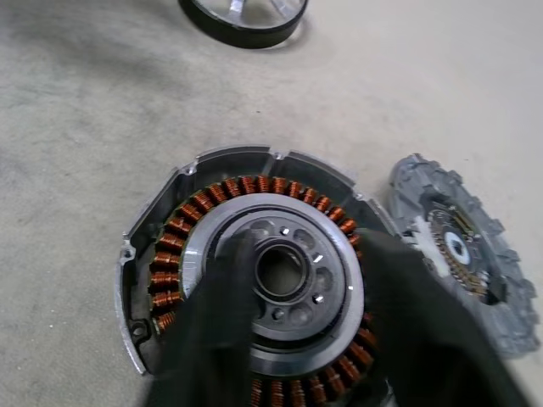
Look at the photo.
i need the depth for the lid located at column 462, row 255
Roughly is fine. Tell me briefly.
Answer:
Looks like 139 mm.
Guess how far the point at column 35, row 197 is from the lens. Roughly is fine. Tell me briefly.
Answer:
Approximately 112 mm.
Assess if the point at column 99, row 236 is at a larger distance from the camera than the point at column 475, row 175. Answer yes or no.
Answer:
no
